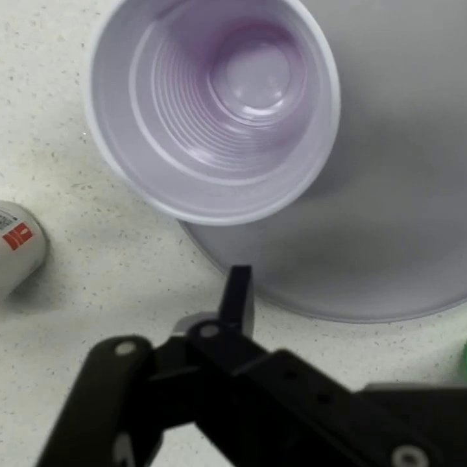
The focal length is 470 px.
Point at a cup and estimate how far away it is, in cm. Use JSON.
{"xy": [213, 83], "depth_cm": 27.8}
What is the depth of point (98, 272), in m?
0.344
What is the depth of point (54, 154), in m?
0.308
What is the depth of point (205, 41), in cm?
26.1
